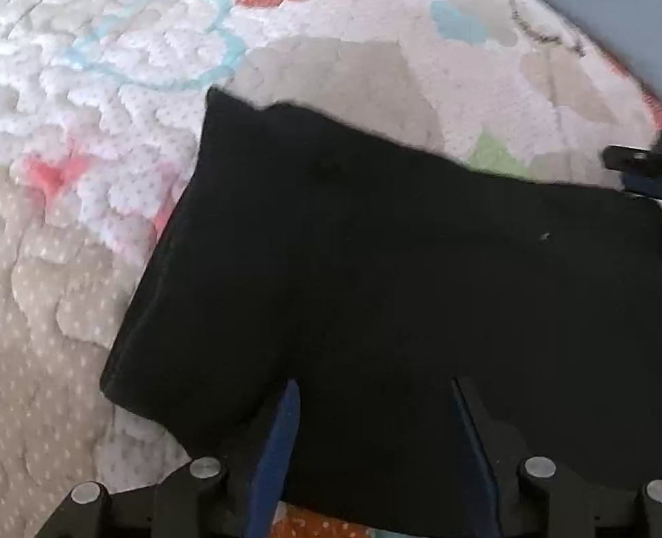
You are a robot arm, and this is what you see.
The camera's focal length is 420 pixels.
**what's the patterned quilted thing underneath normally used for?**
it's normally used as a bed cover to keep people warm and comfy.

**I'm trying to figure out if the spot at column 297, row 102 or the spot seen at column 388, row 282 is closer to the camera. Which?**
spot seen at column 388, row 282

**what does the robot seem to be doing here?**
it looks like it's handling or folding a piece of dark fabric.

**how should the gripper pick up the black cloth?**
pinch it gently near an edge or corner and lift slowly so it doesn't bunch up.

